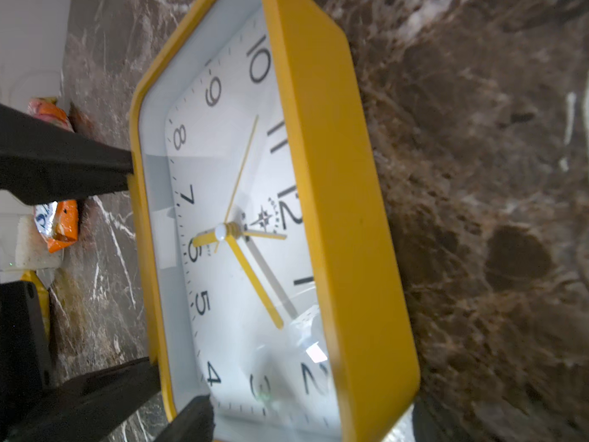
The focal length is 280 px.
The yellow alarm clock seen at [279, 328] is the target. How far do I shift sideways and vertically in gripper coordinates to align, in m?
left by 0.011 meters, up by 0.022 meters
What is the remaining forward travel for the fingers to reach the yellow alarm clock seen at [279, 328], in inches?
0.5 inches
